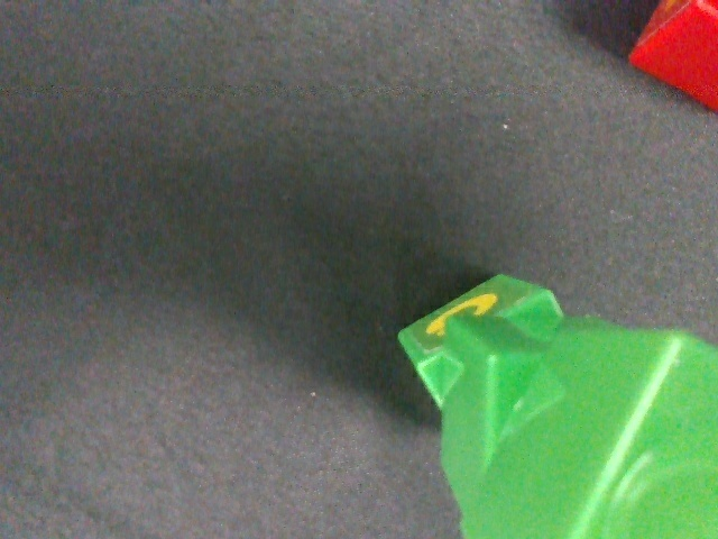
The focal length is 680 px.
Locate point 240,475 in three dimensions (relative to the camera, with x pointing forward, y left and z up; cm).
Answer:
(17.7, 3.1, -5.3)

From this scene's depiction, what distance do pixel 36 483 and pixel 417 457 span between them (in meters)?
0.099

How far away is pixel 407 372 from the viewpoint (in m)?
0.175

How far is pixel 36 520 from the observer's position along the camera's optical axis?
0.178 m

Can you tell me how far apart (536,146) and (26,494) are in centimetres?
15.9

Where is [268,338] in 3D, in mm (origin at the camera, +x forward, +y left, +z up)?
(176, 24, -18)

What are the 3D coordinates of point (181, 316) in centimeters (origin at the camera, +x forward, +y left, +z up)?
(17.7, 4.6, -1.2)

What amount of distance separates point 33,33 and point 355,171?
0.090 metres

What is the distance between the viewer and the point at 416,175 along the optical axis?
0.175 meters

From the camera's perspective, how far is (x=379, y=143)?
175 millimetres

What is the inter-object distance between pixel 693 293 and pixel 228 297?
4.66 inches

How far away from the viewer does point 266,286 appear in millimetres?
176

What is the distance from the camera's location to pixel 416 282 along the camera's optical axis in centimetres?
17.5

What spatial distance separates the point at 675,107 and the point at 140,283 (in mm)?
143

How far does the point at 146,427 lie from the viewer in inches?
6.98

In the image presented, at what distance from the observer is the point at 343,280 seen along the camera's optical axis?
0.577ft

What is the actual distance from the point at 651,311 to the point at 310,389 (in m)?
0.089

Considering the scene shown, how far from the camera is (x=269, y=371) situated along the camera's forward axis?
6.94 inches
